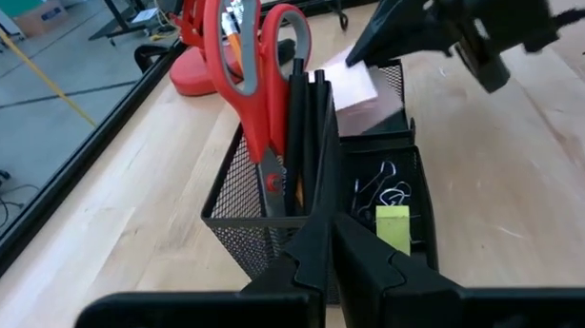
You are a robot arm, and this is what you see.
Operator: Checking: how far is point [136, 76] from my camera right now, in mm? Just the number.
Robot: 2885
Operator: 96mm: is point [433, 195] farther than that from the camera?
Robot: Yes
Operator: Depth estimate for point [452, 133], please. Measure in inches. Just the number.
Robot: 10.6
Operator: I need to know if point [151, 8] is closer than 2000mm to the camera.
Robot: No
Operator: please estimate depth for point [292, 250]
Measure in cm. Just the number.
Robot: 7.5
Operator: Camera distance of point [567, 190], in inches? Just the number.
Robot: 8.0
